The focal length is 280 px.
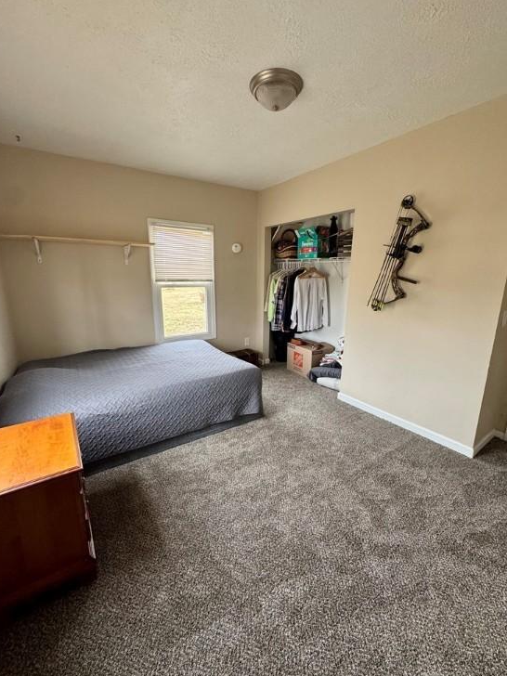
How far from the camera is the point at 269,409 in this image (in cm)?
291

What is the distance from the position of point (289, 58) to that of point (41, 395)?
2.51 meters

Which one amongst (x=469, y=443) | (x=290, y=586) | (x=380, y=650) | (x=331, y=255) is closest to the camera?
(x=380, y=650)

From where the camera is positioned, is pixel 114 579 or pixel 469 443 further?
pixel 469 443

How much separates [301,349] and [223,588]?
9.32ft

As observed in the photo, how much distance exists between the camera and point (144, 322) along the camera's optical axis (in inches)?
130

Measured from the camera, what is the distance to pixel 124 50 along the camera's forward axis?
1.40 metres

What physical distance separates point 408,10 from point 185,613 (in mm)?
2683

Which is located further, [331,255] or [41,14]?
[331,255]

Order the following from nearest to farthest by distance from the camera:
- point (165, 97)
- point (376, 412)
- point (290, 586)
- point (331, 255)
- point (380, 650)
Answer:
1. point (380, 650)
2. point (290, 586)
3. point (165, 97)
4. point (376, 412)
5. point (331, 255)

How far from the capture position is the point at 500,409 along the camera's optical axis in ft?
7.77

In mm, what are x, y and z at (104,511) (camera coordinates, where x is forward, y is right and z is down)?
(1664, -879, 1023)

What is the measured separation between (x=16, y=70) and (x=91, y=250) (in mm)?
1512

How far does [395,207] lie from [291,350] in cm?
217

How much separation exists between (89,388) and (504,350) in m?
3.16

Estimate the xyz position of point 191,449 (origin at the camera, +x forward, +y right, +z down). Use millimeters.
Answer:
(2242, -490, 892)

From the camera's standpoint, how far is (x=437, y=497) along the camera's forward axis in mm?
1774

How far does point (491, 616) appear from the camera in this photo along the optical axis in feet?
3.79

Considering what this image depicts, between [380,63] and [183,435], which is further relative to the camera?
[183,435]

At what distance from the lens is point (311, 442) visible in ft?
7.70

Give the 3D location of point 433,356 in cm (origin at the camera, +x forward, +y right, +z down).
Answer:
(227, 145, 15)

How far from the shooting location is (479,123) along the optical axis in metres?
1.85

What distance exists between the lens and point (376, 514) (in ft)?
5.39
